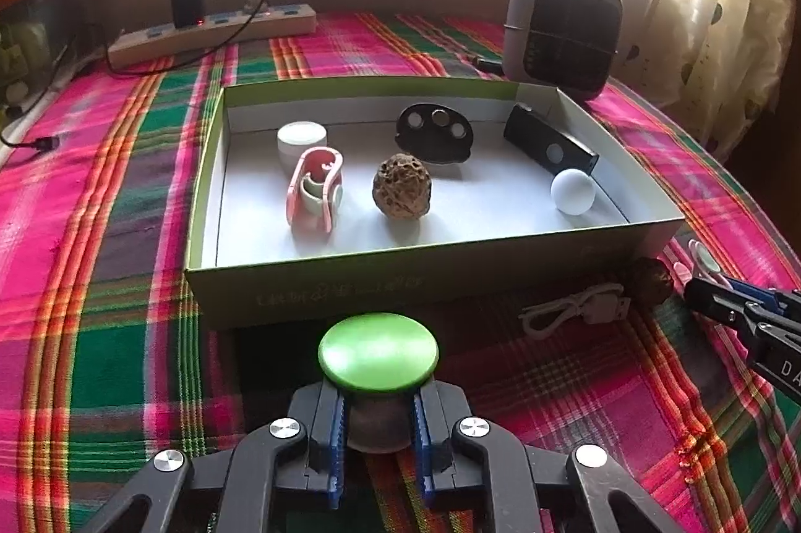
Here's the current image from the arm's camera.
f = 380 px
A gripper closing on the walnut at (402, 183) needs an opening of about 3 cm.
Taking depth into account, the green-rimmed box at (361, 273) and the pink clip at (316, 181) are 8 cm apart.
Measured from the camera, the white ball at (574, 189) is 19 cm away.
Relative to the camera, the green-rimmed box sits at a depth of 13 cm.
